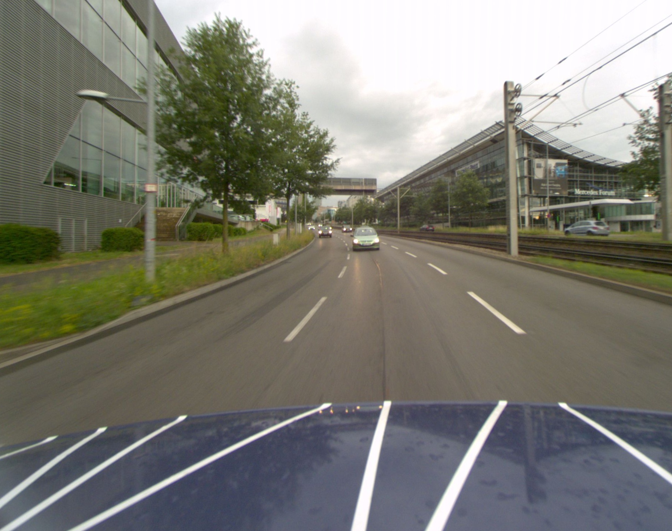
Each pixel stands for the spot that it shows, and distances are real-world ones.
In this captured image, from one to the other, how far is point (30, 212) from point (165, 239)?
9.67m

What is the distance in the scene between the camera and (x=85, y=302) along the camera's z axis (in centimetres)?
670

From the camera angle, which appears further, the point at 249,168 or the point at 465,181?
the point at 465,181

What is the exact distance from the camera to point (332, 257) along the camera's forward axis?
1879 centimetres

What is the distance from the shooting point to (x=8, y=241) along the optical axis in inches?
540

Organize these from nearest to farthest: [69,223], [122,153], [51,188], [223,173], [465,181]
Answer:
[223,173], [51,188], [69,223], [122,153], [465,181]

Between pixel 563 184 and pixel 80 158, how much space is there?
72.5 m

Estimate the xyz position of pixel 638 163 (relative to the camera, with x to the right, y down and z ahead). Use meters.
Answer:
(25.49, -8.39, 24.35)

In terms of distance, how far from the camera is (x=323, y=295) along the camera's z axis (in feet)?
29.2

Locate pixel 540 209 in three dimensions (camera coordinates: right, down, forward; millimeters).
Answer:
(35869, -9660, 54026)

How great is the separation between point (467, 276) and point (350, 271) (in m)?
4.49

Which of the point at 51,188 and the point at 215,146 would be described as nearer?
the point at 215,146

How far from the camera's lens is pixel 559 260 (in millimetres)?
12625

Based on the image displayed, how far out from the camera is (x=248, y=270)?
44.1ft

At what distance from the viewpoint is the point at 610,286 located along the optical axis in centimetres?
680

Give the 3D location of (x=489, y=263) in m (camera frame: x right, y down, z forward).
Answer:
(6.14, -0.07, 12.79)

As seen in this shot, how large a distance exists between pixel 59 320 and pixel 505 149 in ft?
49.5

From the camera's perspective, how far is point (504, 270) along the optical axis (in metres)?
10.8

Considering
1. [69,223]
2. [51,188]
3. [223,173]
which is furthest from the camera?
[69,223]

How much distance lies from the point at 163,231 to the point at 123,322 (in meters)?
24.8

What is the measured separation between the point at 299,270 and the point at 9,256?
9806mm

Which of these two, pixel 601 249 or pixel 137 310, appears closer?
pixel 137 310

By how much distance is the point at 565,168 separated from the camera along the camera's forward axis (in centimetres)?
6076
